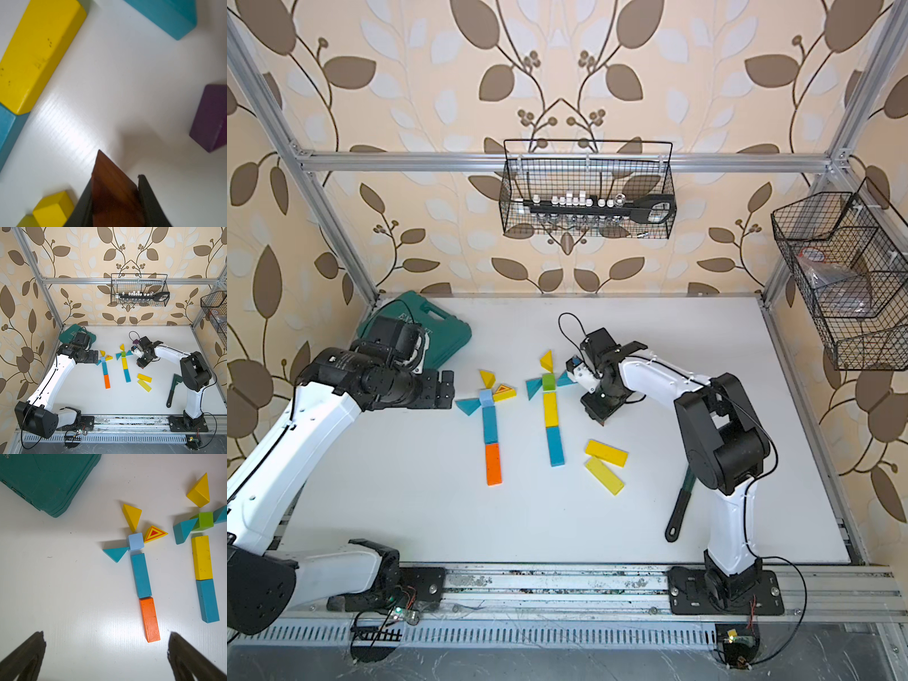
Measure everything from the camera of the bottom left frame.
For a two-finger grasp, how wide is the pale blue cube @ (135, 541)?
0.033 m
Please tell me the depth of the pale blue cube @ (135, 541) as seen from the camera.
0.264 m
